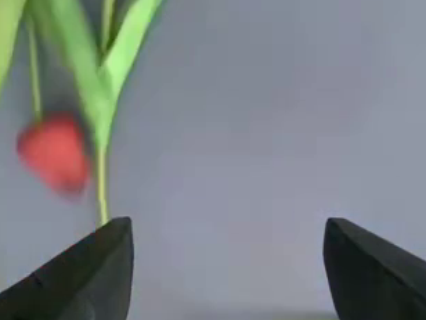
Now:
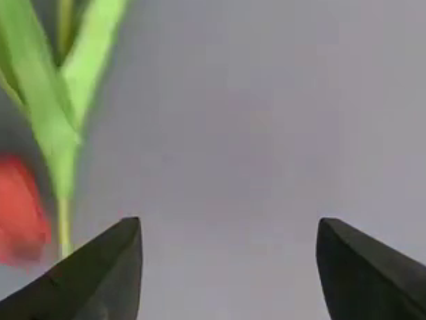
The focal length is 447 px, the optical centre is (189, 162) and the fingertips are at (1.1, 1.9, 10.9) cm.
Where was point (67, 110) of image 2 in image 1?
[106, 87]
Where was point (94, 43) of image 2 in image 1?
[129, 43]
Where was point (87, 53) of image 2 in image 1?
[124, 48]
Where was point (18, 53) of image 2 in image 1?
[73, 49]
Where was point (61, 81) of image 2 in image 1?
[103, 69]
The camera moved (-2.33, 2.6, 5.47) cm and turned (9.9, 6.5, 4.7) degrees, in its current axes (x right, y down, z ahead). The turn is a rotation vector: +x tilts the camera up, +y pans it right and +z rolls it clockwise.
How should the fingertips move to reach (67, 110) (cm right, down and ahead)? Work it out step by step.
In image 1: (106, 87)
Lens distortion: small
Corrected for the turn = (106, 87) rotated by (-9.9, -6.5, -4.7) degrees = (51, 173)
Parallax in y = 173 - 110 = 63 px
Pixels from centre = 173 - 162 = 11 px
Depth = (focal length · move down - pixels from centre · move ahead) / parallax = (447 · 2.6 - 11 · 5.47) / 63 = (1162.2 - 60.17) / 63 = 1102.03 / 63 = 17.5 cm
Right of the camera = (x - centre x) · depth / focal length = (67 - 189) · 17.5 / 447 = -4.8 cm
Down from the camera = (y - centre y) · depth / focal length = (110 - 162) · 17.5 / 447 = -2.0 cm
From the fingertips = (right, down, depth) - fingertips = (-4.8, -2.0, 17.5) - (1.1, 1.9, 10.9) = (-5.9, -3.9, 6.6) cm
Between the fingers? no
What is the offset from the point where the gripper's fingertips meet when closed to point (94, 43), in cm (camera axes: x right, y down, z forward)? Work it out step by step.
In image 1: (129, 43)
Lens distortion: small
Corrected for the turn = (129, 43) rotated by (-9.9, -6.5, -4.7) degrees = (72, 128)
Parallax in y = 128 - 43 = 85 px
Pixels from centre = 128 - 162 = -34 px
Depth = (focal length · move down - pixels from centre · move ahead) / parallax = (447 · 2.6 - (-34) · 5.47) / 85 = (1162.2 - (-185.98)) / 85 = 1348.18 / 85 = 15.9 cm
Right of the camera = (x - centre x) · depth / focal length = (94 - 189) · 15.9 / 447 = -3.4 cm
Down from the camera = (y - centre y) · depth / focal length = (43 - 162) · 15.9 / 447 = -4.2 cm
From the fingertips = (right, down, depth) - fingertips = (-3.4, -4.2, 15.9) - (1.1, 1.9, 10.9) = (-4.5, -6.1, 5.0) cm
Between the fingers? no
